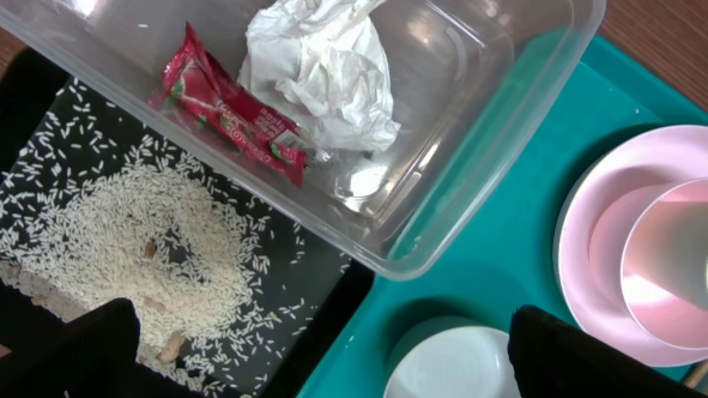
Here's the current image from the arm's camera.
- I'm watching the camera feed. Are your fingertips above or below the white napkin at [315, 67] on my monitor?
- below
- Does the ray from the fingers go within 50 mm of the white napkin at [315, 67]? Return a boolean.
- true
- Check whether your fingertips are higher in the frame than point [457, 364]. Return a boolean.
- true
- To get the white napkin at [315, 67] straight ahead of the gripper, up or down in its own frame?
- up
